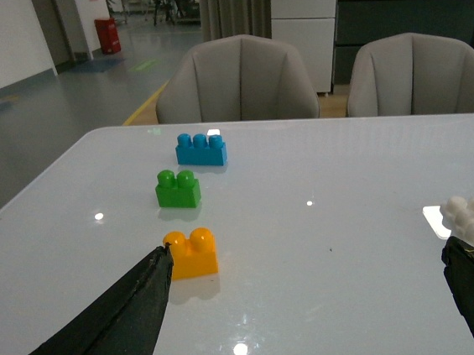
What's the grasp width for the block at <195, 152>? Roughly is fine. Around 6 centimetres, I'd say.
